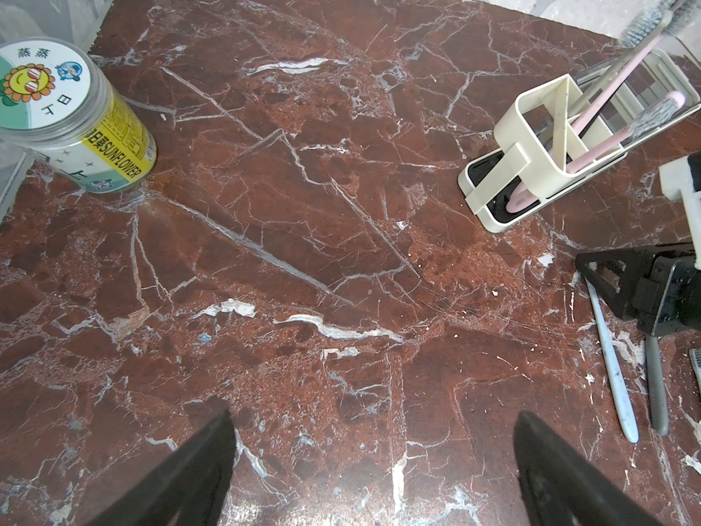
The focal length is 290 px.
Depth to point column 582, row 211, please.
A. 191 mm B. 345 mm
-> B.
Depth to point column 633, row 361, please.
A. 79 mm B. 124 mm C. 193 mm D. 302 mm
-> D.
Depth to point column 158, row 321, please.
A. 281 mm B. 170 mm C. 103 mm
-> A.
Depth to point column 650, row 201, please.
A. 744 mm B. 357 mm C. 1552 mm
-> B.
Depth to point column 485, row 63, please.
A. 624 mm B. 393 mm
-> B.
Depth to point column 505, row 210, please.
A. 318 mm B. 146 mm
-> A.
